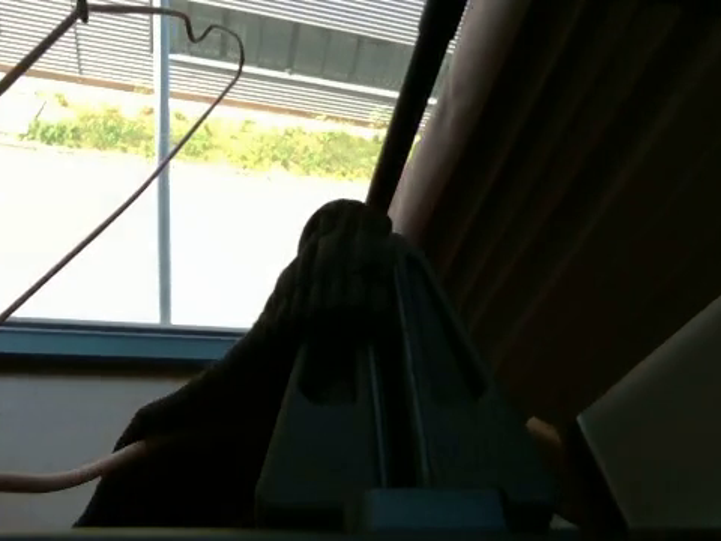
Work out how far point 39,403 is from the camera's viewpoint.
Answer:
45.7 in.
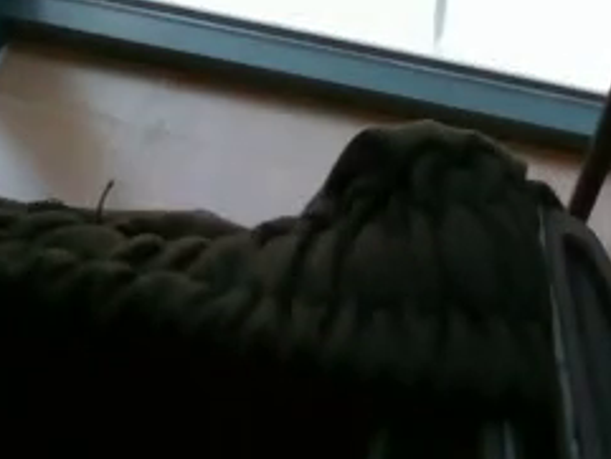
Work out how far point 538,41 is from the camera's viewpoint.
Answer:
58.8 in.
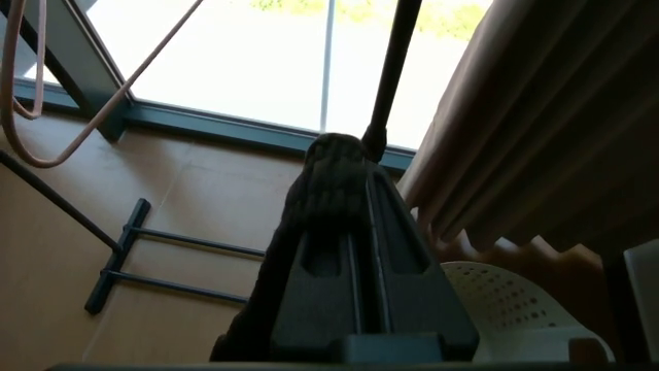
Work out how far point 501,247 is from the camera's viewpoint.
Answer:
49.1 in.
